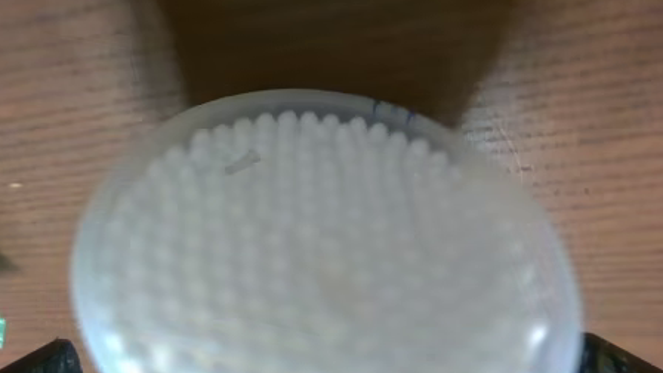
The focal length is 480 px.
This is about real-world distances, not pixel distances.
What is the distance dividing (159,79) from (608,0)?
94 mm

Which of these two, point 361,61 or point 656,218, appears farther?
point 656,218

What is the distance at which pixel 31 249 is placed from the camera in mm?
149

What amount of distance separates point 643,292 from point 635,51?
0.289 ft

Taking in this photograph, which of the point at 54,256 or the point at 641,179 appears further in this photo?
the point at 54,256

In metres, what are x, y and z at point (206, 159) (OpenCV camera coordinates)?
(-0.022, -0.005, 0.086)

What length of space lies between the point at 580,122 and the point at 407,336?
0.233 ft

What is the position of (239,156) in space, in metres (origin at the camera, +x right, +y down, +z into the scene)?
(-0.017, -0.005, 0.086)

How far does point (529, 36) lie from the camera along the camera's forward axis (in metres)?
0.10

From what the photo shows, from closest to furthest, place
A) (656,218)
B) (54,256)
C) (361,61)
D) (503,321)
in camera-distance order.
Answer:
(503,321) → (361,61) → (656,218) → (54,256)

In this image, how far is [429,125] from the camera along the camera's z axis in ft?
0.37

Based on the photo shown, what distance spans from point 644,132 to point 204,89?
4.01 inches

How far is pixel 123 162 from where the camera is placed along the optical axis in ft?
0.41

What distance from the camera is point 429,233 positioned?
0.08 m

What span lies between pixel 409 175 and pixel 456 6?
3.6 centimetres

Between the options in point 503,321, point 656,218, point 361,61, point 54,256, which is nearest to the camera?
point 503,321

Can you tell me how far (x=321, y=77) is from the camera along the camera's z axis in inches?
4.19

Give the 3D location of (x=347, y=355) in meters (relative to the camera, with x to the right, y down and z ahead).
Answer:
(0.002, 0.025, 0.071)

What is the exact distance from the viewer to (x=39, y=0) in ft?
0.32

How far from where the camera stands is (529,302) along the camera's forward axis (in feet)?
0.26

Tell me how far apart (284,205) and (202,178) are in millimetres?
16

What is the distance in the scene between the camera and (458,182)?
0.09 metres

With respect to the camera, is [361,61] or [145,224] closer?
[145,224]
